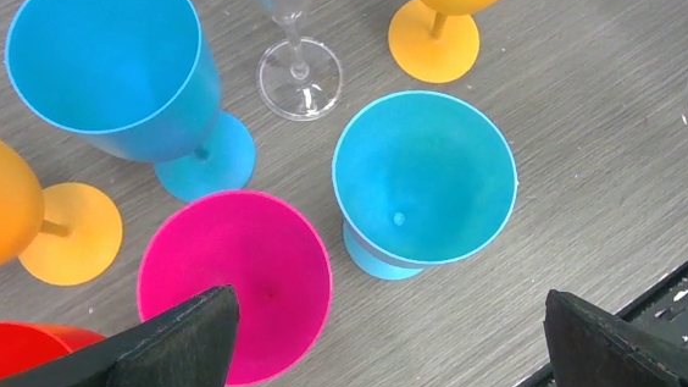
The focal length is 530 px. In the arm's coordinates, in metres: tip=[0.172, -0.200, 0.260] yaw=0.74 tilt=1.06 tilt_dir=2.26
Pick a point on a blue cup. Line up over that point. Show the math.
Blue cup: pixel (109, 64)
Where the gripper would land: (356, 323)
Gap right in the picture ≈ -0.145 m
Gap up in the picture ≈ 0.139 m
Picture right, in the arm's axes = (cos(yaw), sin(yaw)) = (cos(0.74), sin(0.74)) = (0.738, 0.674)
Picture up, in the arm's axes = (-sin(yaw), cos(yaw)) = (-0.674, 0.738)
Move = gap right * picture right + gap up * picture up = -0.145 * (0.738, 0.674) + 0.139 * (-0.674, 0.738) = (-0.201, 0.005) m
Goal = tip + move = (0.172, -0.200) + (-0.201, 0.005) = (-0.029, -0.195) m
Distance to move = sqrt((-0.201)^2 + 0.005^2) = 0.201 m
Lined up before moving (within 0.02 m)? 0.201 >= 0.02, so no
